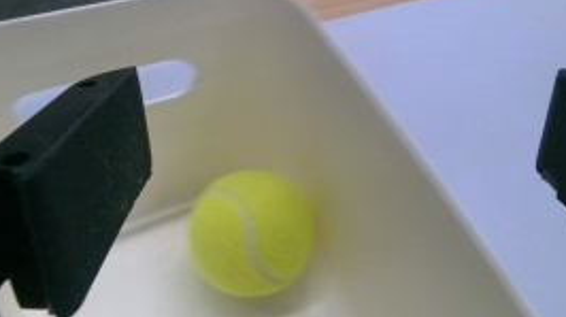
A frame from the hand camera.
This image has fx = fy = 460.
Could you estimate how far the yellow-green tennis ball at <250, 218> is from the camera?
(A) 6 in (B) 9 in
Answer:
(B)
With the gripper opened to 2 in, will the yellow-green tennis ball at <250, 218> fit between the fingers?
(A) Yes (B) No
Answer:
(B)
